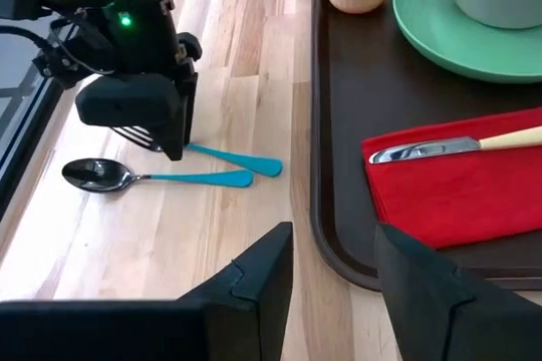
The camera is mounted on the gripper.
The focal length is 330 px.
(1) Tell me whether the jaws would still fall short of the tray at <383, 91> once pushed 40 cm along their axis.
[a] No
[b] Yes
Solution: a
(2) Tell me whether the jaws would still fall short of the red napkin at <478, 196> once pushed 10 cm along their axis.
[a] No
[b] Yes
Solution: b
(3) Tell me whether the jaws would still fall short of the spoon at <100, 175> once pushed 10 cm along their axis.
[a] Yes
[b] No
Solution: a
(4) Side of the tray with respect to the end effector: left or right?
[a] right
[b] left
Solution: a
(5) in my own camera frame should I move up or down so I'm pointing straight at the tray
[a] up
[b] down
Solution: a
(6) What lateral correction lines the TCP up with the red napkin?
[a] left: 14.0 cm
[b] right: 14.0 cm
Solution: b
(7) L/R offset to the spoon at <100, 175> from the tips?
[a] left: 22.9 cm
[b] right: 22.9 cm
Solution: a
